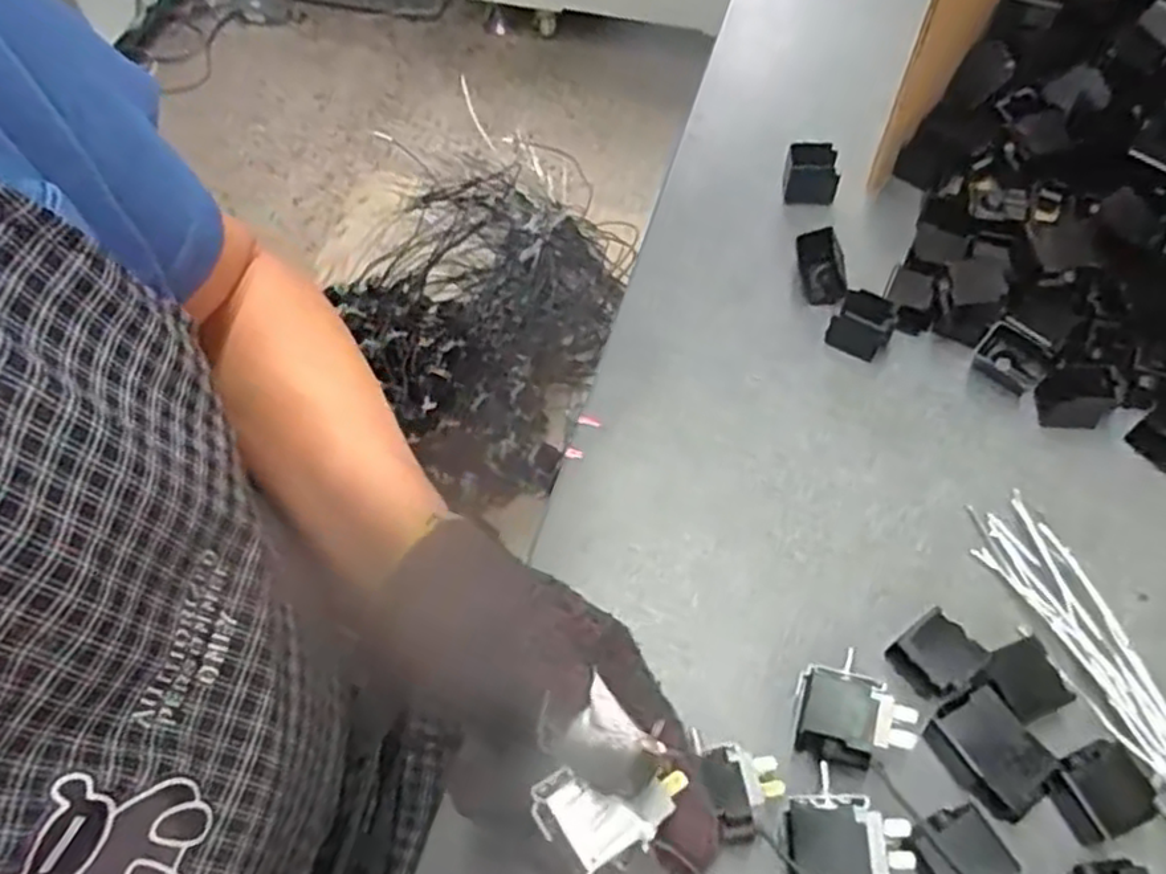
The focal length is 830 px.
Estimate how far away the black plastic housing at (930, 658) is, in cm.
45.4
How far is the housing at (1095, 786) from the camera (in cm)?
41.8
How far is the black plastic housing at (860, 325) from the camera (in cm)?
56.1
